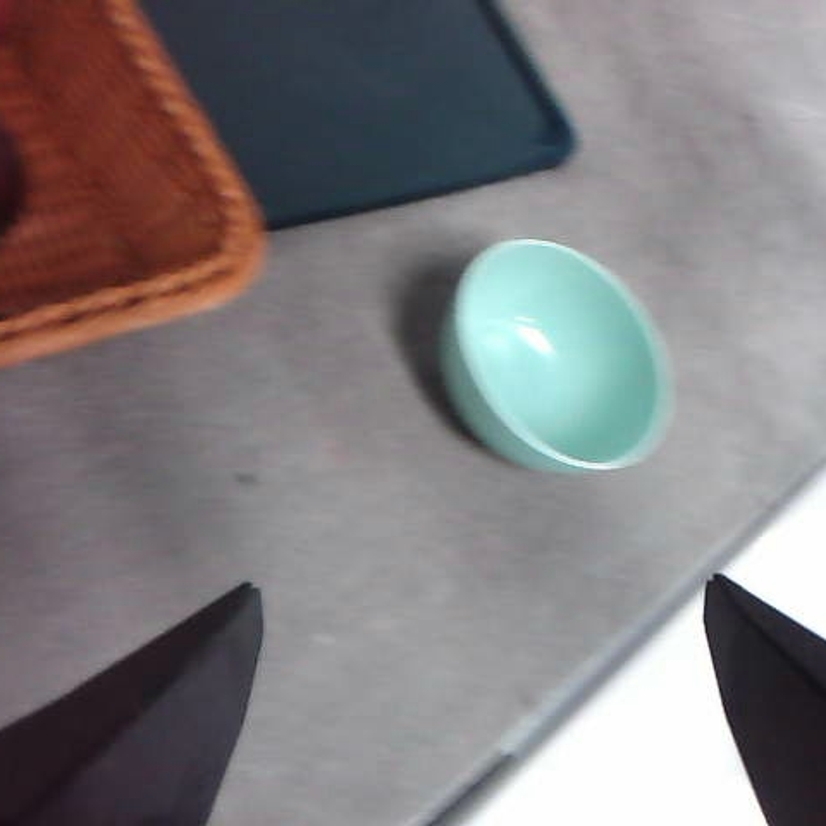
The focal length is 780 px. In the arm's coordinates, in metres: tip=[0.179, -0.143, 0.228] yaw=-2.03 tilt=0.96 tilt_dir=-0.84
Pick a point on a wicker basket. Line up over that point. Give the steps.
Wicker basket: pixel (138, 231)
Where the gripper would land: (221, 745)
Offset right in the image: about -0.070 m
Offset up in the image: about 0.189 m
Image right, in the arm's axes = (cos(yaw), sin(yaw)) = (cos(-2.03), sin(-2.03)) = (-0.443, -0.896)
Image up, in the arm's axes = (-sin(yaw), cos(yaw)) = (0.896, -0.443)
Move = offset right * image right + offset up * image up = -0.070 * (-0.443, -0.896) + 0.189 * (0.896, -0.443) = (0.200, -0.021) m
New position = tip + move = (0.179, -0.143) + (0.200, -0.021) = (0.379, -0.164) m
Length of the move = sqrt(0.200^2 + (-0.021)^2) = 0.201 m
Already lined up (within 0.02 m)? 0.201 >= 0.02, so no
